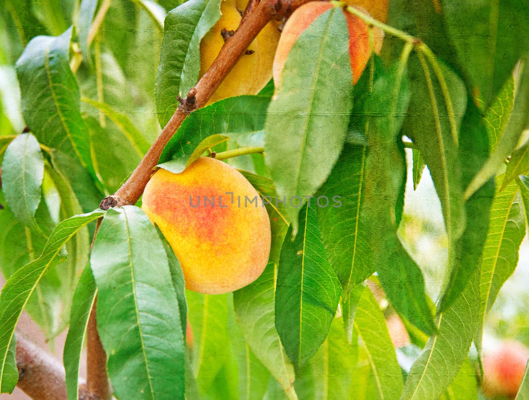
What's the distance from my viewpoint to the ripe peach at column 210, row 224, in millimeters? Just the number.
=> 305
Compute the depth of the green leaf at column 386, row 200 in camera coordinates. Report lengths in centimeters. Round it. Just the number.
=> 33
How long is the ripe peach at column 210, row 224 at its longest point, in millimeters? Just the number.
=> 64
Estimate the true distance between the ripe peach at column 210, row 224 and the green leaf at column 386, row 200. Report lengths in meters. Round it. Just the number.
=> 0.09
